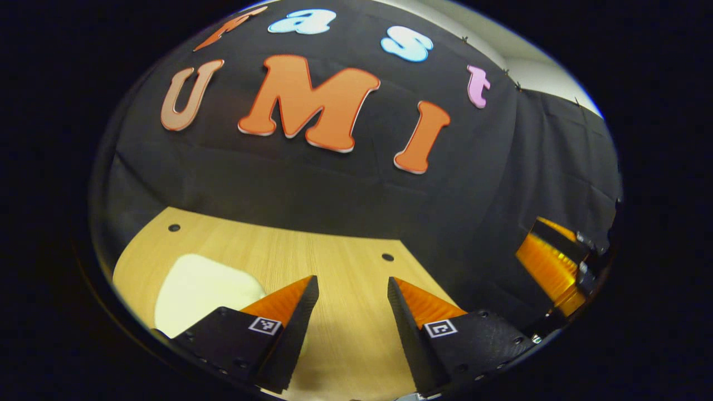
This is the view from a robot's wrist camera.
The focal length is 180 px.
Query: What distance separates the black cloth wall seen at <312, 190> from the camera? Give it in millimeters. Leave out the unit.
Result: 562
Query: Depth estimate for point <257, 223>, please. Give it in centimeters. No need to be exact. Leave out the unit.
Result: 57
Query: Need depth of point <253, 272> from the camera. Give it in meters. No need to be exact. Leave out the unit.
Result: 0.43
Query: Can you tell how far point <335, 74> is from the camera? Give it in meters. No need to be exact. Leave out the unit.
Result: 0.37
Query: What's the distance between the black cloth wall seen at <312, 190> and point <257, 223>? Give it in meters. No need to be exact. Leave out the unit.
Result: 0.25
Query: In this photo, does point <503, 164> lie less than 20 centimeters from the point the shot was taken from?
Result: nope
